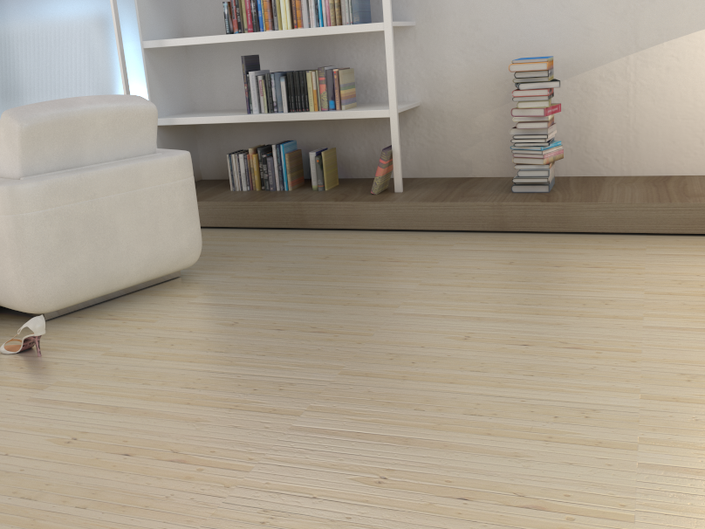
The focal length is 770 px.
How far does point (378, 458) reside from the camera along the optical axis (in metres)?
1.93

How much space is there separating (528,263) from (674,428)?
1.53 m

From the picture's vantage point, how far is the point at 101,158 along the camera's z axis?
10.8 feet

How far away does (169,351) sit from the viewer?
275cm

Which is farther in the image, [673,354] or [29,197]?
[29,197]

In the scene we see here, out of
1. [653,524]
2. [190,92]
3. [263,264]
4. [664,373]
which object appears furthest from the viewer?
[190,92]

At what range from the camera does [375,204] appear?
13.6 feet

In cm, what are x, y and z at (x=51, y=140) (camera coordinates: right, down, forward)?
(-118, -49, 306)

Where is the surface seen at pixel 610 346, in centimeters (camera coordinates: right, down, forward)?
(83, 26, 246)

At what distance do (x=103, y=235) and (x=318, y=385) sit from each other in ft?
4.31

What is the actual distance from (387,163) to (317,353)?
194 centimetres

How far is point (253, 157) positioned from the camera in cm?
469

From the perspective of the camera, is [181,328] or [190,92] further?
[190,92]

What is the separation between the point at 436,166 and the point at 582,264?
1582 millimetres

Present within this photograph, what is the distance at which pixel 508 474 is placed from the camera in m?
1.81

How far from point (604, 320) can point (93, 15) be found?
3.40 m

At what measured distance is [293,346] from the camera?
2697 mm

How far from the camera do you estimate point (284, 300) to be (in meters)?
3.18

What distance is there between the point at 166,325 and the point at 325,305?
61 cm

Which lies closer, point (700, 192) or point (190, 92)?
point (700, 192)

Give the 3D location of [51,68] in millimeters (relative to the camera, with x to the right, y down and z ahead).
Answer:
(-1804, -1178, 4689)

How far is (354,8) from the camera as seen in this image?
420 centimetres

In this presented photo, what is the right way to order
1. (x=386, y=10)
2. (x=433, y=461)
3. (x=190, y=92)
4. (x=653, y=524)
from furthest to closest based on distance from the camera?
(x=190, y=92) > (x=386, y=10) > (x=433, y=461) > (x=653, y=524)
